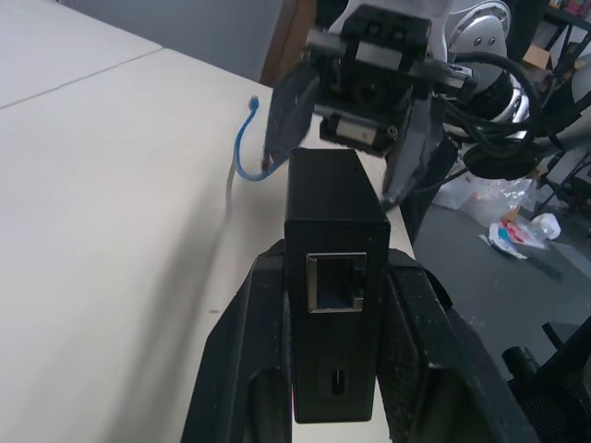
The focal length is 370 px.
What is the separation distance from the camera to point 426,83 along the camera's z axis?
16.2 cm

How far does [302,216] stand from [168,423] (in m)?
0.141

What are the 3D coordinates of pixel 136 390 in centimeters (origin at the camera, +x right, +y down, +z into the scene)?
(-7.4, 7.8, 16.8)

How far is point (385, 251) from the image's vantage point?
72mm

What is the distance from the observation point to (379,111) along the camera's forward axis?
174 mm

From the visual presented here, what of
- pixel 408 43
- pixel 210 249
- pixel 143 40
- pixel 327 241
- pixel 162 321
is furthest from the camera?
pixel 143 40

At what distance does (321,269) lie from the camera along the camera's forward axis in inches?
2.93

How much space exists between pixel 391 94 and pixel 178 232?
0.170 metres

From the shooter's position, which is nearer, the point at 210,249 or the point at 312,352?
the point at 312,352

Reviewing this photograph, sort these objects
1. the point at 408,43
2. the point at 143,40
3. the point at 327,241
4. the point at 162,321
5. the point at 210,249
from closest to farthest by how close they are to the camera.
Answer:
the point at 327,241
the point at 408,43
the point at 162,321
the point at 210,249
the point at 143,40

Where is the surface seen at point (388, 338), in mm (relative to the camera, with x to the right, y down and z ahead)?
(19, 24, 74)

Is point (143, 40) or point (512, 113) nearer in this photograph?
point (512, 113)

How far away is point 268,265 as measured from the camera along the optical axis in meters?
0.076

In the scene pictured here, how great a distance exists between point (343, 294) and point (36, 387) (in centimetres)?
15.4

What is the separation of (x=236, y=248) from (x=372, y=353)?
0.656 ft

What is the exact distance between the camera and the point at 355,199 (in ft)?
0.263

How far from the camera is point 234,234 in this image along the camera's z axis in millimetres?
280

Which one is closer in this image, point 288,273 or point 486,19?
point 288,273

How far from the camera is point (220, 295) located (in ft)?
0.751

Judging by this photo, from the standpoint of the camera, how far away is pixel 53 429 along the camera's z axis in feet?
0.473

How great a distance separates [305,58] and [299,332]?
13.4cm

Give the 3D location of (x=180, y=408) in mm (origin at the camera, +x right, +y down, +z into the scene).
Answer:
(-54, 87, 170)

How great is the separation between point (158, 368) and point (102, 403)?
0.028 m
